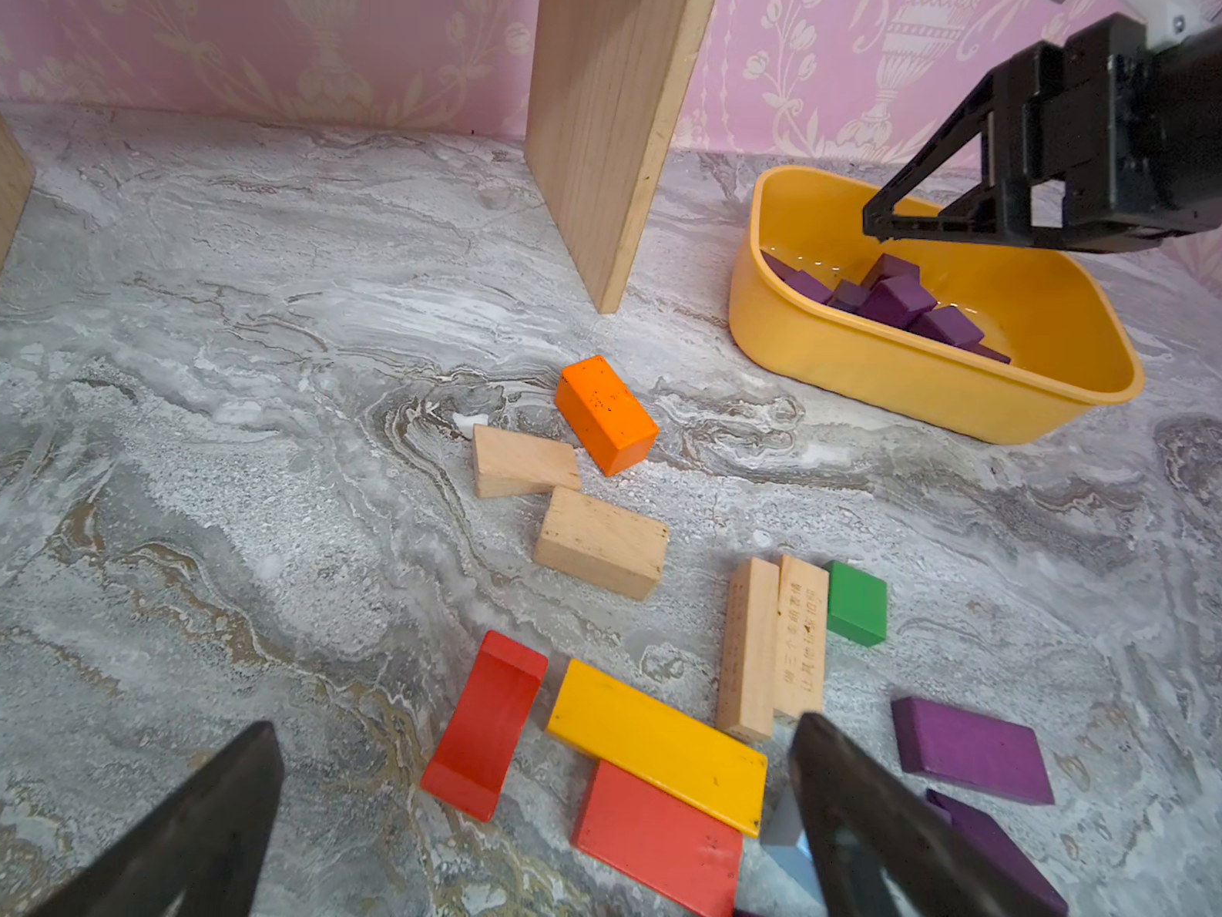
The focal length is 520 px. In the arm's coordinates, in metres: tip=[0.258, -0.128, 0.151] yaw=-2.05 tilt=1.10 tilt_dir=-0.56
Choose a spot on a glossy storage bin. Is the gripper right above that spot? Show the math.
Glossy storage bin: pixel (925, 376)
Going straight down, the gripper lands at: (488, 790)
Error right in the picture ~ 0.256 m
Error up in the picture ~ 0.203 m
Picture right, in the arm's axes = (cos(yaw), sin(yaw)) = (cos(-2.05), sin(-2.05)) = (-0.461, -0.887)
Picture up, in the arm's axes = (-sin(yaw), cos(yaw)) = (0.887, -0.461)
Move = error right * picture right + error up * picture up = 0.256 * (-0.461, -0.887) + 0.203 * (0.887, -0.461) = (0.062, -0.321) m
New position = tip + move = (0.258, -0.128) + (0.062, -0.321) = (0.320, -0.449) m
Distance to move = sqrt(0.062**2 + (-0.321)**2) = 0.327 m
Lined up (within 0.02 m)? 0.327 >= 0.02, so no
